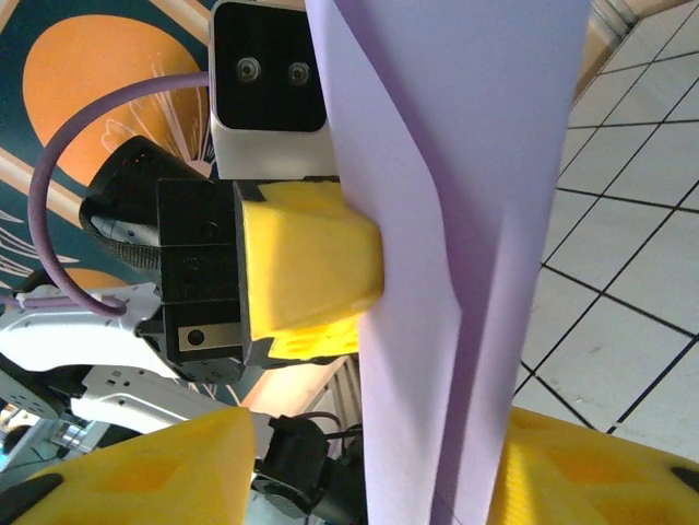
**Question:** Tell me the distance between the camera and the paper at pixel (459,219). (Unit: metres)
**Answer:** Around 0.066 meters

**Question:** depth check: point (495,191) beyond point (105,222)?
**Answer:** No

**Question:** Tell me the distance between point (495,191) and the paper at pixel (459,219). (Unit: metres)
**Answer:** Around 0.007 meters

**Question:** Depth-wise, point (601,345) or point (404,299): which comes first?
**Answer:** Point (404,299)

**Question:** Given point (182,249) and point (377,335), return the one closer to the camera.
**Answer:** Point (377,335)

**Question:** Please report the distance between the lens and point (312,232). (Unit: metres)
**Answer:** Around 0.095 meters

